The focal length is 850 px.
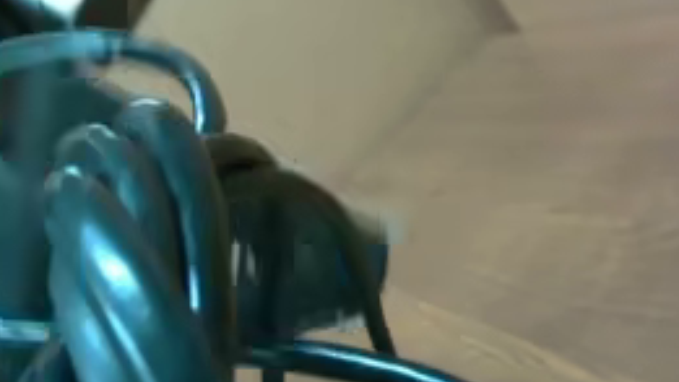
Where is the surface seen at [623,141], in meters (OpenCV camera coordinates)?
(0.225, -0.037, 0.738)

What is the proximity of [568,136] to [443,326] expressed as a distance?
22.8cm

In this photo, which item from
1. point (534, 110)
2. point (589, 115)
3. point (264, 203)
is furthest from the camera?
point (534, 110)

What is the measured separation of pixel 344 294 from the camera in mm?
172

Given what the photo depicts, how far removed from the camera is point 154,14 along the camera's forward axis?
95.7 centimetres

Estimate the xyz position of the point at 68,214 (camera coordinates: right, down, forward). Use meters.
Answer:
(-0.025, 0.002, 0.075)

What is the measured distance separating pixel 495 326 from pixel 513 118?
0.317 meters

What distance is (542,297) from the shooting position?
0.637 meters

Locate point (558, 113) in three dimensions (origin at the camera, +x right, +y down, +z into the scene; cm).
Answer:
(20.1, -7.0, 85.2)

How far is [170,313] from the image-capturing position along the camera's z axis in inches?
2.65

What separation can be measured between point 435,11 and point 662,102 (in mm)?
414

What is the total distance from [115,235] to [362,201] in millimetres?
900

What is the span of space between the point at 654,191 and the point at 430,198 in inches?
9.94

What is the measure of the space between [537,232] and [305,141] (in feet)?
1.337

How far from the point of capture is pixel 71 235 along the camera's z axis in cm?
7.3

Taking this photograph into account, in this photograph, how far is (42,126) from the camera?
16.2 cm

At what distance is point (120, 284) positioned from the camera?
6.8cm

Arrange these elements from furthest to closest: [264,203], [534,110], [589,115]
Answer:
[534,110]
[589,115]
[264,203]

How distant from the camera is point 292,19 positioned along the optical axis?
1.033 metres

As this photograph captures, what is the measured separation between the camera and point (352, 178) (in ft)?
3.426

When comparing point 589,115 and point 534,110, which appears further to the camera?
point 534,110
